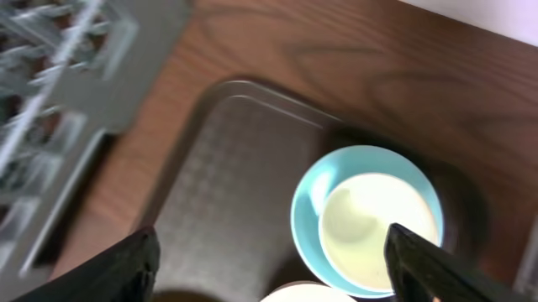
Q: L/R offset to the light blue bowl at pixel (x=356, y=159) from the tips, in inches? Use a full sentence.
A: The lateral move that lines the hand up with the light blue bowl at pixel (x=356, y=159) is 2.8 inches right.
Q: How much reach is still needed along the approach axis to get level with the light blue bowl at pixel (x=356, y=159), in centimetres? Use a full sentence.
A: To be level with the light blue bowl at pixel (x=356, y=159), the gripper must still advance 12.2 centimetres.
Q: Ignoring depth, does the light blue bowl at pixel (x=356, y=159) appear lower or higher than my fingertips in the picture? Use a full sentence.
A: The light blue bowl at pixel (x=356, y=159) is higher in the picture.
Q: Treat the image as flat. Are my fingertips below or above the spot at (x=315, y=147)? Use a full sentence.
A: The fingertips appear below the spot at (x=315, y=147) in the image.
